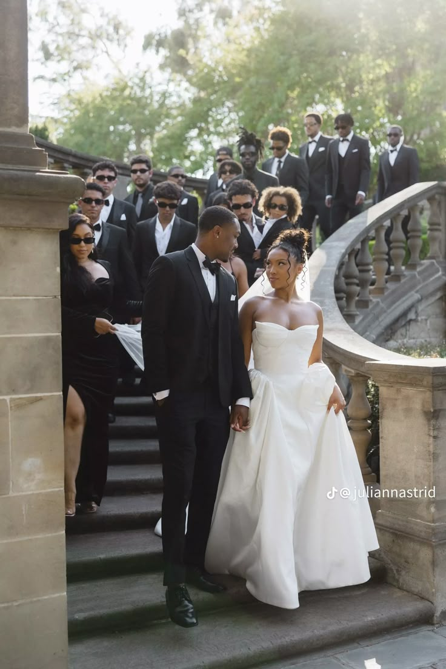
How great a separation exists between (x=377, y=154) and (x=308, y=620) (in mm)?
21231

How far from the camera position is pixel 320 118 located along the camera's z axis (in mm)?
10078

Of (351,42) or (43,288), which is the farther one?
(351,42)

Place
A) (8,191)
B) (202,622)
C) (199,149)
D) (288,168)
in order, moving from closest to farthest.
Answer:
(8,191)
(202,622)
(288,168)
(199,149)

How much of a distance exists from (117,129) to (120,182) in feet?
69.6

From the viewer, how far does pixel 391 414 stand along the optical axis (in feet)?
16.5

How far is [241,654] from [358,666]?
24.7 inches

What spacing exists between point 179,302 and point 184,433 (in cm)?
74

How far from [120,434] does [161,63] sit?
95.6ft

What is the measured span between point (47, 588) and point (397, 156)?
8.39m

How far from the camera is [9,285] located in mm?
3543

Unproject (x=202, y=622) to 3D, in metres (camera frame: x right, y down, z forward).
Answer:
(-0.12, 1.63, 4.43)

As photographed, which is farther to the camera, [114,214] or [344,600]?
[114,214]

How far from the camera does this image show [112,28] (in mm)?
37406

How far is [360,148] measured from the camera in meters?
9.66

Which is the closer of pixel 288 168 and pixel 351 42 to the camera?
pixel 288 168

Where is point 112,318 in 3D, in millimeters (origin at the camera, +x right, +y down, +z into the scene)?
(-823, -120, 5820)

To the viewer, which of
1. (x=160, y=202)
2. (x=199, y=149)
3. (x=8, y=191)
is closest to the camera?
(x=8, y=191)

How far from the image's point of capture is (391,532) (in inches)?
199

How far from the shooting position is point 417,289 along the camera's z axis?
889cm

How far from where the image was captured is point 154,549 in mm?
4883

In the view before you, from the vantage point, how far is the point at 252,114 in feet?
84.5

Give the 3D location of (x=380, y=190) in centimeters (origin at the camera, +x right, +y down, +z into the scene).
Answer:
(215, -196, 1067)
